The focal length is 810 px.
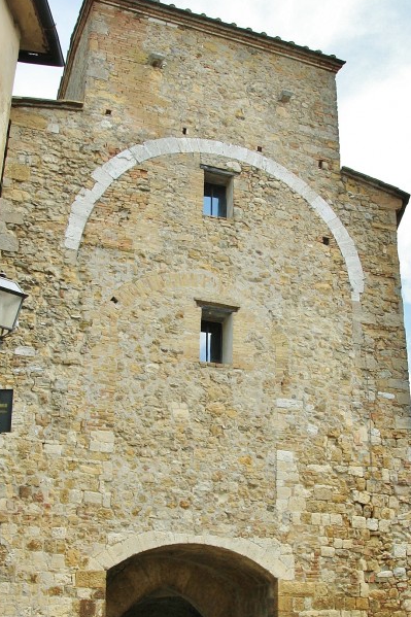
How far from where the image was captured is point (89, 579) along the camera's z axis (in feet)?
27.6

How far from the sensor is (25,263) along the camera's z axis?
9646 mm

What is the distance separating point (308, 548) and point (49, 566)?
302 cm

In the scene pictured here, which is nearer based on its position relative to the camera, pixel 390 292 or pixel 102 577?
pixel 102 577

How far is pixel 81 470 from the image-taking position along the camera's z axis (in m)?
8.84

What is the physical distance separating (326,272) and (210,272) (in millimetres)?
1732

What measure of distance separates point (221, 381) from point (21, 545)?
3.02 m

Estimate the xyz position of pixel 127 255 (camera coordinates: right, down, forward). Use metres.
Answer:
(-0.95, -0.63, 10.09)

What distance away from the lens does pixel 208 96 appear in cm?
1159

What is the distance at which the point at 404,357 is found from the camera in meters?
11.0

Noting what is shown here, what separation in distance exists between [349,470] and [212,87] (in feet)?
18.4

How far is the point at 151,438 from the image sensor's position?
30.4ft

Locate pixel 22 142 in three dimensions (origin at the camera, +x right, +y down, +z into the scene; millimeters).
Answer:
(-2220, -1998, 10313)

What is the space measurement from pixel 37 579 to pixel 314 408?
3.94 m

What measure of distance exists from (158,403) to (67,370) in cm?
110

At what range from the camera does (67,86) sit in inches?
524

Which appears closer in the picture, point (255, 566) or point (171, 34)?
point (255, 566)

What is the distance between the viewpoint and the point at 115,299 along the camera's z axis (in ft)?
32.2

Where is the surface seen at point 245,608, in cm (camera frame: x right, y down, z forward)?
(51, 383, 1011)

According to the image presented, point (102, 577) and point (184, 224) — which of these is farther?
point (184, 224)

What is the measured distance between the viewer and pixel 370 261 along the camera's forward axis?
11.5 m
